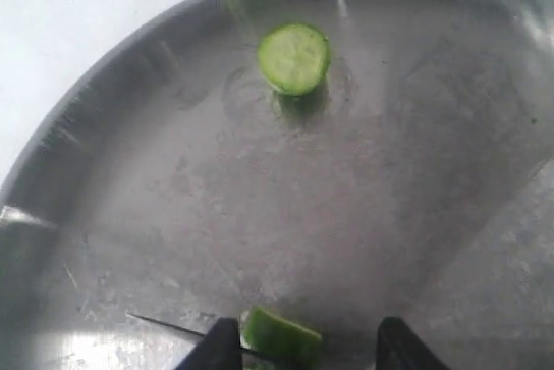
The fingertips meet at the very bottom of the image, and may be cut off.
distance from fingertips to the freshly cut slice at (294, 55) (centimeters): 9.4
